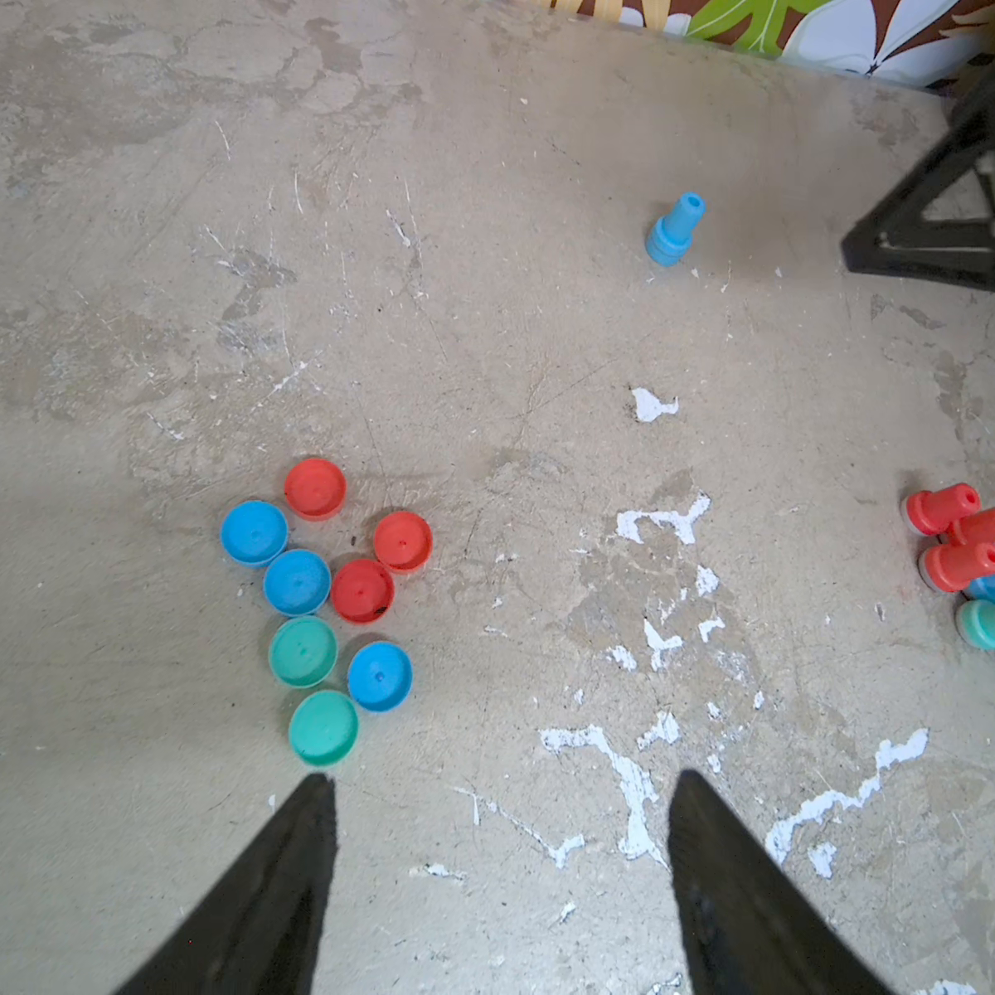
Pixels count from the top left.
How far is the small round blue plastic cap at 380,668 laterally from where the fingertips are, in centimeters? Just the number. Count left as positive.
+5.3

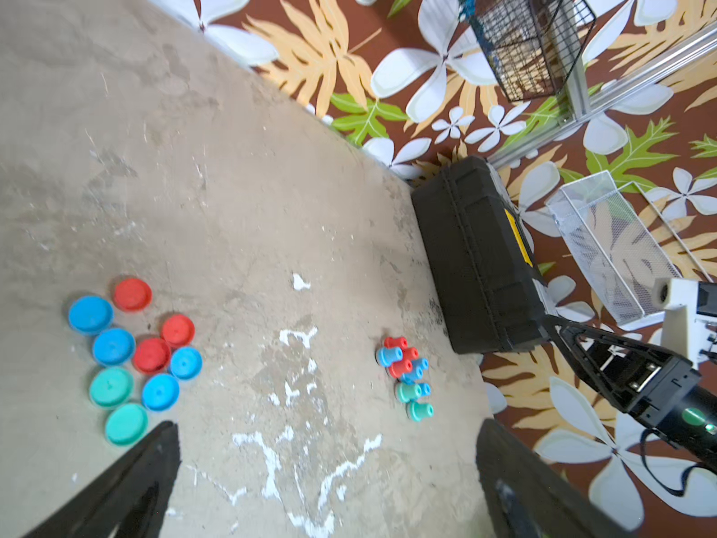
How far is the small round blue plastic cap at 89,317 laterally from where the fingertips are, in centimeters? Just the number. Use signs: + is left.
+17.5

